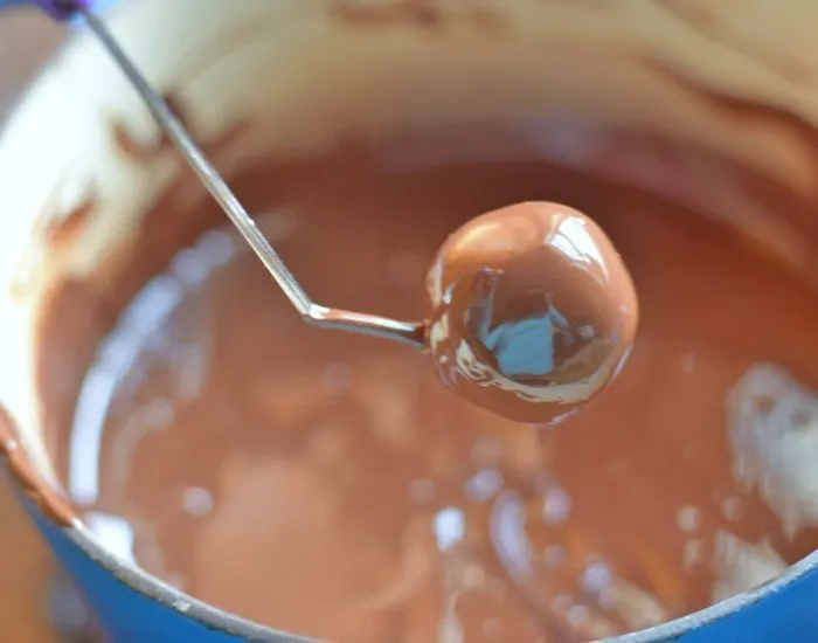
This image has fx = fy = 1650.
A grasp on the chocolate-covered truffle requires a jaw opening of about 2.9 cm.
